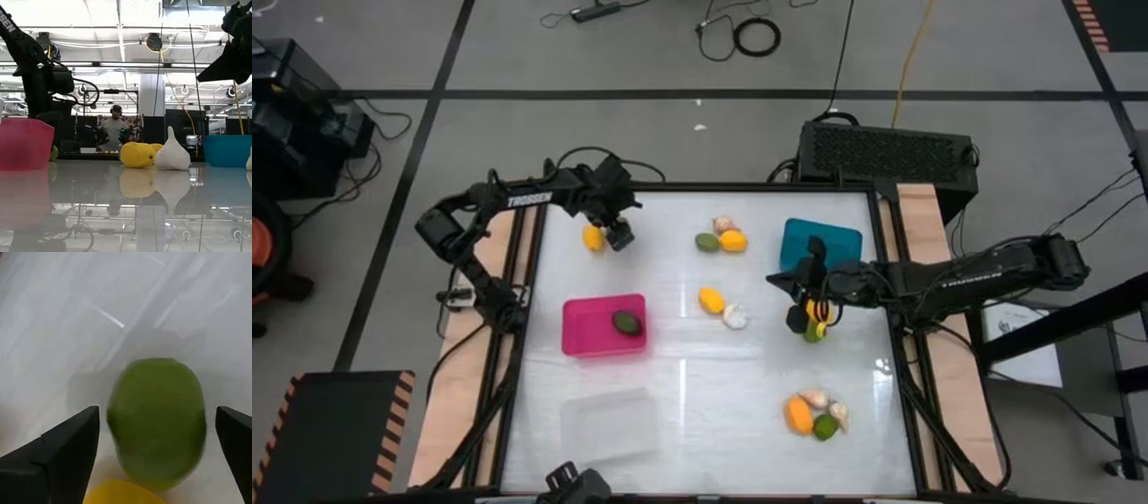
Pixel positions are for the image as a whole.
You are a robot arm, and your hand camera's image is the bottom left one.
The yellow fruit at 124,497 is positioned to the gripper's left.
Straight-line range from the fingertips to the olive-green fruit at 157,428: 1.9 cm.
